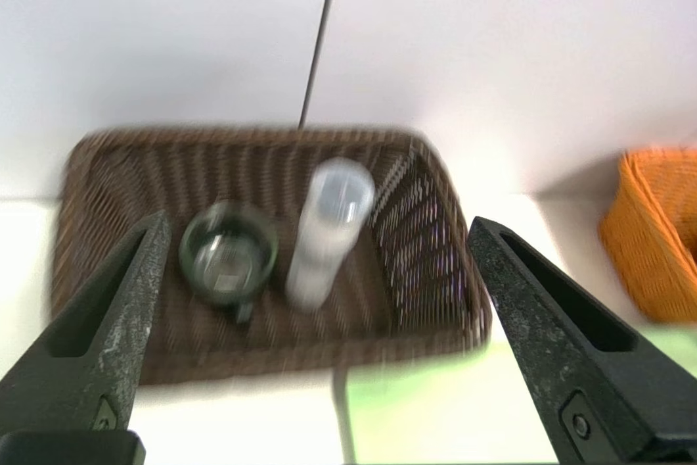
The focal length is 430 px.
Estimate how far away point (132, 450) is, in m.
0.063
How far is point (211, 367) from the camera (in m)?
0.260
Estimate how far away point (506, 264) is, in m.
0.104
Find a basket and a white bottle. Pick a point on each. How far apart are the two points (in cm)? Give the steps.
Basket: at (654, 224), depth ≈ 38.6 cm
White bottle: at (342, 191), depth ≈ 25.3 cm
Gap across the image ≈ 30.6 cm
Depth gap = 38.6 - 25.3 = 13.3 cm
Total distance = √(gap across the image² + depth gap²) = √(30.6² + 13.3²) = 33.4 cm
